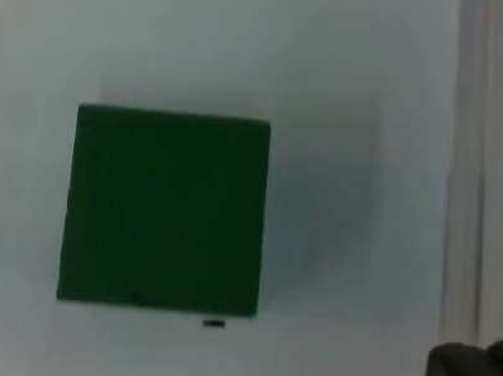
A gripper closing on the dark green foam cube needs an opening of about 4.9 cm.
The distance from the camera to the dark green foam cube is 19.3 cm.
